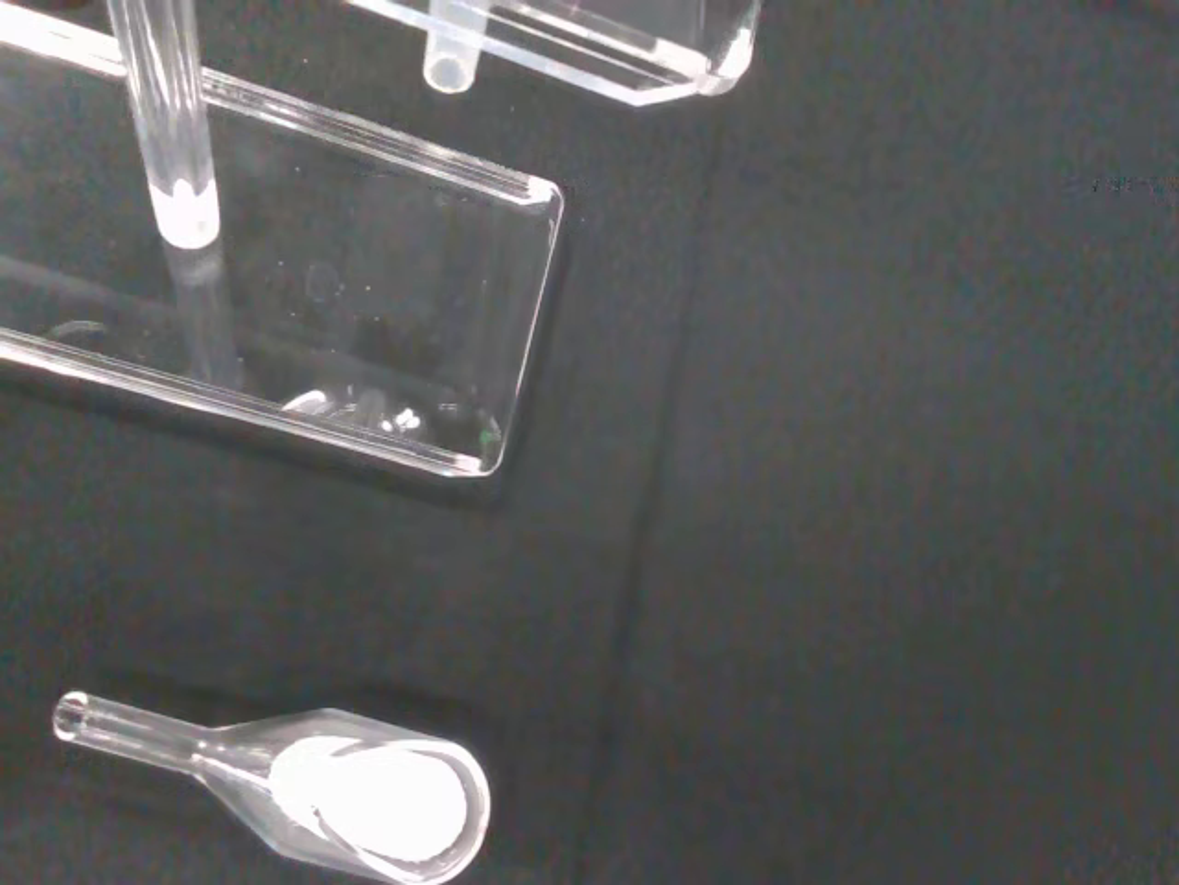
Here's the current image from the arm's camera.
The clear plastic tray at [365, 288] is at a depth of 0.329 metres.
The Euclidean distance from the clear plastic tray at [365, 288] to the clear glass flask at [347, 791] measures 0.141 metres.
